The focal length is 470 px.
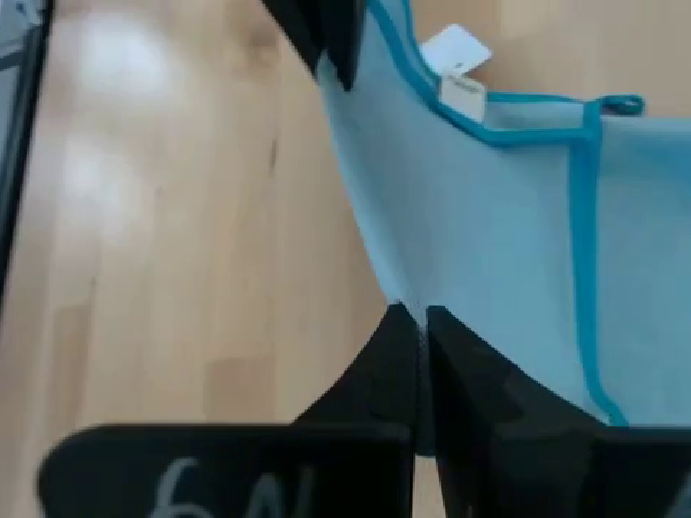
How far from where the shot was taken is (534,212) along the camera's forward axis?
0.219 meters

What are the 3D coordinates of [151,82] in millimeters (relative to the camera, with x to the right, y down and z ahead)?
(-139, -127, 344)

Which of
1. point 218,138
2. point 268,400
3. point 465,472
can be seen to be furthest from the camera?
point 218,138

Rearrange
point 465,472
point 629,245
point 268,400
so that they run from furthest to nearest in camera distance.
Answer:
point 268,400
point 629,245
point 465,472

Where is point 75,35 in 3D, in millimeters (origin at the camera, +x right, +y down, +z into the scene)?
(-219, -183, 392)

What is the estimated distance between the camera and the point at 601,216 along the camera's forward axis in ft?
0.698

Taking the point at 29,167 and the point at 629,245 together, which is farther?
the point at 29,167

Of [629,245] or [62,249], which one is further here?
[62,249]

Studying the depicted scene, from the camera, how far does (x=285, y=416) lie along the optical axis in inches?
9.72

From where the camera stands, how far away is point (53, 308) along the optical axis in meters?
0.328

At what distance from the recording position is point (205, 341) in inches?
10.89

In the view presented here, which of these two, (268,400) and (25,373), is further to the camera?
(25,373)

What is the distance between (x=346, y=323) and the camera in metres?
0.247

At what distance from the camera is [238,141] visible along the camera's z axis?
0.302 meters

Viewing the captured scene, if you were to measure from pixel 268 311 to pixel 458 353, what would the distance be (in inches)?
7.77

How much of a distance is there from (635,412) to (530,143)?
132mm

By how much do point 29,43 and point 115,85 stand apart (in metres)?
0.123

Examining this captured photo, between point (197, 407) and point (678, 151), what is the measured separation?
27.8 cm

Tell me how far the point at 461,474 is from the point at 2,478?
352mm

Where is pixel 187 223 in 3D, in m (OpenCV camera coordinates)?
(-0.099, -0.022, 0.303)

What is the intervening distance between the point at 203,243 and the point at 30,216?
16.3 cm

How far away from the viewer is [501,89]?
0.244 meters

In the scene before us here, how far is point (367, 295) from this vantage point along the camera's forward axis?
0.246 meters
